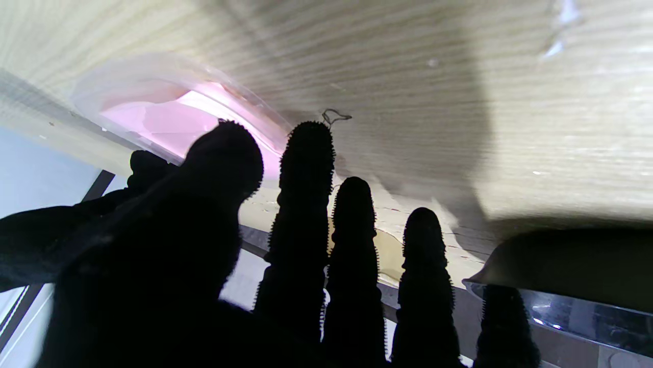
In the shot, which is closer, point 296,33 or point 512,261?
point 296,33

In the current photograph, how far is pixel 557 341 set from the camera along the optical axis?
0.416 m

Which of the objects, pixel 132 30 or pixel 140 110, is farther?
pixel 140 110

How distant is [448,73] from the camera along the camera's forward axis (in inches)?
2.83

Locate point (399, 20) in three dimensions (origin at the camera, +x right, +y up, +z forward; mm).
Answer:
(15, 38, 63)

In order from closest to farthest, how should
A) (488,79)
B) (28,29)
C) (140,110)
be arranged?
(488,79)
(28,29)
(140,110)

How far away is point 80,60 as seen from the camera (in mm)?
139

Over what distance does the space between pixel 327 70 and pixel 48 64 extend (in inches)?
7.18

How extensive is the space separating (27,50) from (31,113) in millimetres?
226

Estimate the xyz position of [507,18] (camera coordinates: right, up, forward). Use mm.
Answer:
(35, 33, 55)

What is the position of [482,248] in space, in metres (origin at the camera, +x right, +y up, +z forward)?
(0.103, -0.042, 0.192)

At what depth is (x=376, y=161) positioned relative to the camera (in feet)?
0.425

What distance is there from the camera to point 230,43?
0.293 feet

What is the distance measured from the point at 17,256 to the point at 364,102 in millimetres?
264

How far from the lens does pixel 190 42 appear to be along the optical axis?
96 mm

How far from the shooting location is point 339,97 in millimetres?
96

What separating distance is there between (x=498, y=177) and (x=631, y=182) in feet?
0.120

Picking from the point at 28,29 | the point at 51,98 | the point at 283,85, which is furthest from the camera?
the point at 51,98

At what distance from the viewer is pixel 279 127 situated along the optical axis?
132 millimetres

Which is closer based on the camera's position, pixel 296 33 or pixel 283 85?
pixel 296 33

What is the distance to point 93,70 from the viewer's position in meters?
0.145

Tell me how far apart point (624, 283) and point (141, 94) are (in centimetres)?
23.0

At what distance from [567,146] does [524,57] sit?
37 millimetres
